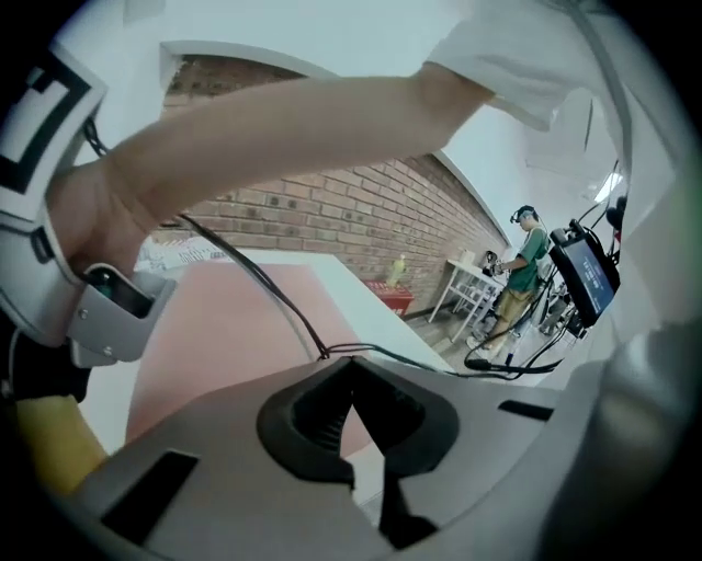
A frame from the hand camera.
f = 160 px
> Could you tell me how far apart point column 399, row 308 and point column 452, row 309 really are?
5.4 feet.
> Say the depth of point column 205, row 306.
0.5 feet.
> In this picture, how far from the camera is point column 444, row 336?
5.2 feet.
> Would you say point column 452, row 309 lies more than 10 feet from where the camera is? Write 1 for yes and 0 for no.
0
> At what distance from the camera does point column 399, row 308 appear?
3.4 feet.
